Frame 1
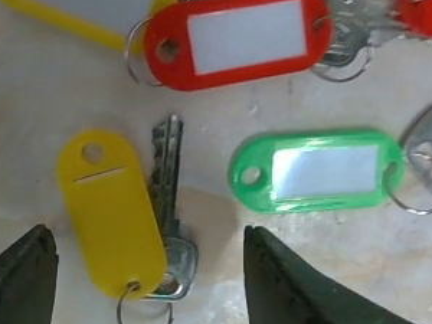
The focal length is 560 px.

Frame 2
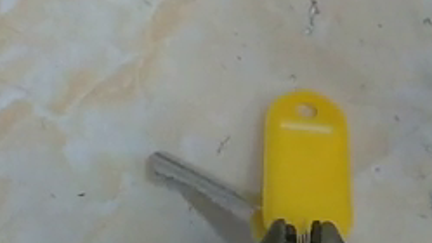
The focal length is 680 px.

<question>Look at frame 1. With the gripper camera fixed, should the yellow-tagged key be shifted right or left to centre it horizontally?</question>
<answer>right</answer>
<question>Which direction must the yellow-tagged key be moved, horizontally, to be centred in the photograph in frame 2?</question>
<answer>left</answer>
